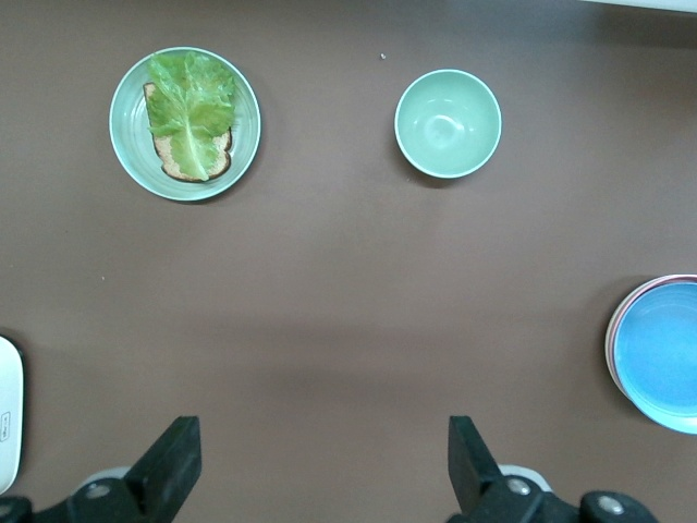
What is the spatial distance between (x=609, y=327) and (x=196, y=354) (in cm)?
57.8

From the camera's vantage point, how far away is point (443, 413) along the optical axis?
600mm

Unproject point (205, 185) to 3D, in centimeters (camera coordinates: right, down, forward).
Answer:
(-19.8, -10.9, 57.0)

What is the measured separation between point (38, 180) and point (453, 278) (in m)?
0.591

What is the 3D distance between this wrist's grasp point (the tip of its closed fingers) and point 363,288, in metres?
0.426

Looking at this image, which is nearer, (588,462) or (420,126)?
(420,126)

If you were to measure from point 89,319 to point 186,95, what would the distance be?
33.9 cm

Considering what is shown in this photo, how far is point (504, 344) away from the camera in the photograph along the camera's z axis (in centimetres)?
59.4

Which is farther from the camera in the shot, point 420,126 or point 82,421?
point 82,421

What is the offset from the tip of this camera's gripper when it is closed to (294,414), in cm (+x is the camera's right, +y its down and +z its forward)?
(-7.1, 14.9, 43.5)

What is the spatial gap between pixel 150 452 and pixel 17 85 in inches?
26.35

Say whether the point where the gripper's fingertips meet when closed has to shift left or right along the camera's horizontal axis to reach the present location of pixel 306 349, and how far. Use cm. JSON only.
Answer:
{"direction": "left", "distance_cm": 5.3}

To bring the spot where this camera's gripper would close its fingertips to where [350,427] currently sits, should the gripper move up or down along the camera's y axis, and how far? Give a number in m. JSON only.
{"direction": "down", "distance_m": 0.168}

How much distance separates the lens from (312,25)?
0.567 metres

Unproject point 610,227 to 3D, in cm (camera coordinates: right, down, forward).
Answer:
(36.1, -5.4, 58.5)

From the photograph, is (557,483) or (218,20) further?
(557,483)

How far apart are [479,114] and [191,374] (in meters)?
0.531

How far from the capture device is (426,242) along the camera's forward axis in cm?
58.5

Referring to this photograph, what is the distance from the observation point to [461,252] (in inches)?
23.08

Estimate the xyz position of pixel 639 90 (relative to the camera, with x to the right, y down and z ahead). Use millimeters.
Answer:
(394, -240, 573)

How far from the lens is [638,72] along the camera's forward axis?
57.1 cm

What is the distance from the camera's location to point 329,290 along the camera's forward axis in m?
0.589

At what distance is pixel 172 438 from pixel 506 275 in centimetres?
53.4

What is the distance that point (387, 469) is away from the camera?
605 millimetres

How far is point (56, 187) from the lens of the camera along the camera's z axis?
1.903ft
